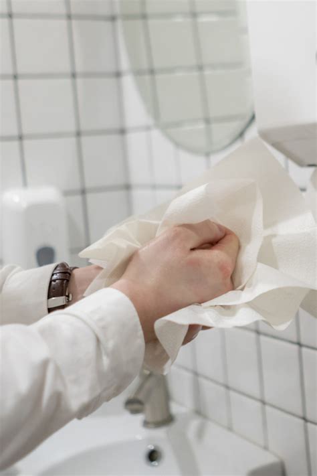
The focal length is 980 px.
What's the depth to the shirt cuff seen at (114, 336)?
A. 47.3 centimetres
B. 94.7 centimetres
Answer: B.
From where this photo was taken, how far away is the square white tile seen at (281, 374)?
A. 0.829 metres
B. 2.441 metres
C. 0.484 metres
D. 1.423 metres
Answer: D.
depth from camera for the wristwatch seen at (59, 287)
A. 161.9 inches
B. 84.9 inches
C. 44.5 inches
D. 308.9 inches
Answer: C.
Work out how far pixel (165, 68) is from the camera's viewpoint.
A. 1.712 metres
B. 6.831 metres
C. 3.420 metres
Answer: A.
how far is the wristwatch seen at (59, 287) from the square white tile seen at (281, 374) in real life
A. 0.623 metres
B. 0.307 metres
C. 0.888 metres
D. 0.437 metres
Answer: D.
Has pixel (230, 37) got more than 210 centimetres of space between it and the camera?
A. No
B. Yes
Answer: A.
